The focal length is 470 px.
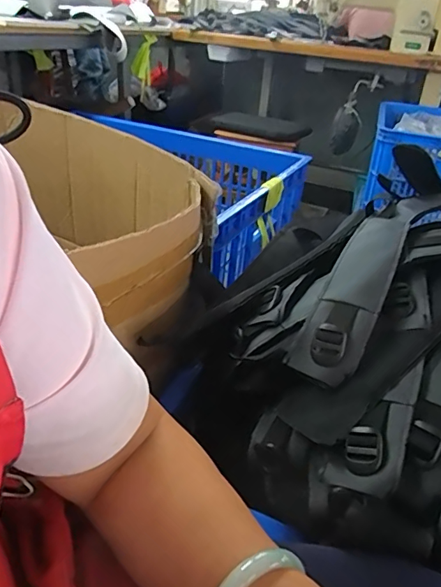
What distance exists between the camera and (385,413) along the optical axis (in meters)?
0.42

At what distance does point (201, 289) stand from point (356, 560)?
36.4 centimetres

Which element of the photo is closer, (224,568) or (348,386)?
(224,568)

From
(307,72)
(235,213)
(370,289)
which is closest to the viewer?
(370,289)

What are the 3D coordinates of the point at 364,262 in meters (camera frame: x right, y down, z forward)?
(0.166, -0.036, 0.541)

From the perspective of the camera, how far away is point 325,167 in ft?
6.92

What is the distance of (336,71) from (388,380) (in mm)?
1612

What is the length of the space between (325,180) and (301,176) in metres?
0.96

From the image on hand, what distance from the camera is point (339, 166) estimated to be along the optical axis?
6.697 ft

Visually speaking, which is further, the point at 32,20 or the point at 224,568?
the point at 32,20

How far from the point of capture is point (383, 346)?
0.47 m

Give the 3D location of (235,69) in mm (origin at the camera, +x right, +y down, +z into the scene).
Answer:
(63, -902, 1898)

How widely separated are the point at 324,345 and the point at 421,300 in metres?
0.13

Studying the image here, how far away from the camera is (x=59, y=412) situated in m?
0.28

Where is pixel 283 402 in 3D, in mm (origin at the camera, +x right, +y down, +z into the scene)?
(60, 103, 447)

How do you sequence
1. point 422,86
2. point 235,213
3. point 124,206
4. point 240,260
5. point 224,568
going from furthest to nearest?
point 422,86
point 240,260
point 235,213
point 124,206
point 224,568

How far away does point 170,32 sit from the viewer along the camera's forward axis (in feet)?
5.73

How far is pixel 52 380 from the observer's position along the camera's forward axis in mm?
266

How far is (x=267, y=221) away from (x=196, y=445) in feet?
2.68

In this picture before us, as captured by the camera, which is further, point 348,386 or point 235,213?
point 235,213

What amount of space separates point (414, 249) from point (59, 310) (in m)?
0.43

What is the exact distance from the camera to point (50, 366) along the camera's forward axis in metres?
0.26

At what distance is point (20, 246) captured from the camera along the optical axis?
23.2cm
